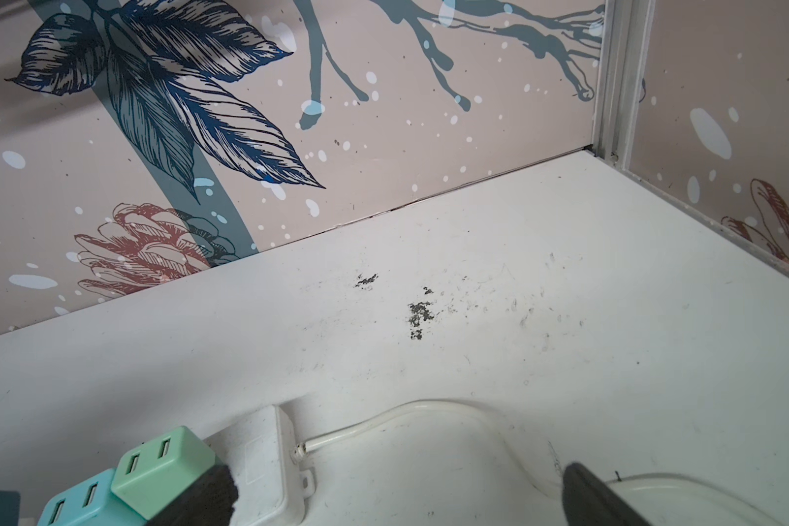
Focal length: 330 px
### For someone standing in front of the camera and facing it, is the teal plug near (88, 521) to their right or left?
right

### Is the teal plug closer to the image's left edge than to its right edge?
yes

